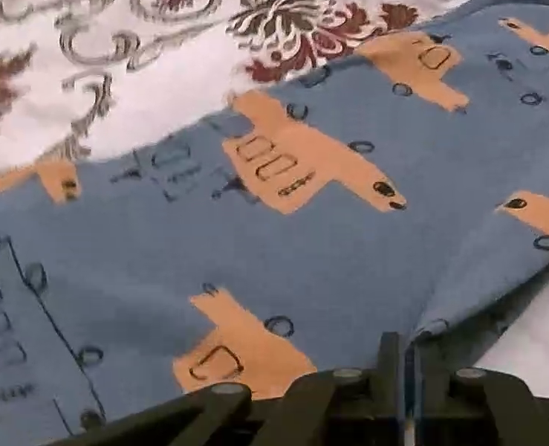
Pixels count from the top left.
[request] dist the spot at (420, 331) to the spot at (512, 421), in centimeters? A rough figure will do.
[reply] ~8 centimeters
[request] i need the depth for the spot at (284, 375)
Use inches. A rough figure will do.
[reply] Maybe 6 inches.
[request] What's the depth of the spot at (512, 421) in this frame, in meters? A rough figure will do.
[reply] It's roughly 0.08 meters from the lens.
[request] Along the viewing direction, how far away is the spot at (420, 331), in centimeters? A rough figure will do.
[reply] 16 centimeters from the camera.
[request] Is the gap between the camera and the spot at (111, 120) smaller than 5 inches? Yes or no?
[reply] no
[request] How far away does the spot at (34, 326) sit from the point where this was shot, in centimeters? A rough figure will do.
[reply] It's 18 centimeters away.
